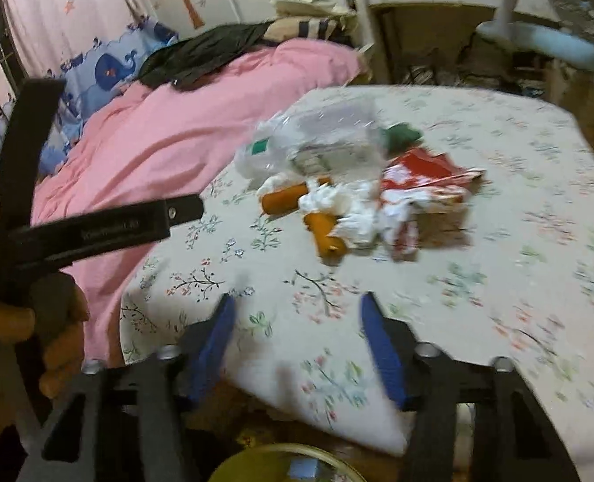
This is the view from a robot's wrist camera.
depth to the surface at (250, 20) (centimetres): 105
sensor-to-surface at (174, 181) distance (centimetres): 33
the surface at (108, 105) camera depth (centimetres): 101
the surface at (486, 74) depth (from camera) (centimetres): 99
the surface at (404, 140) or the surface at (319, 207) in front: surface at (319, 207)
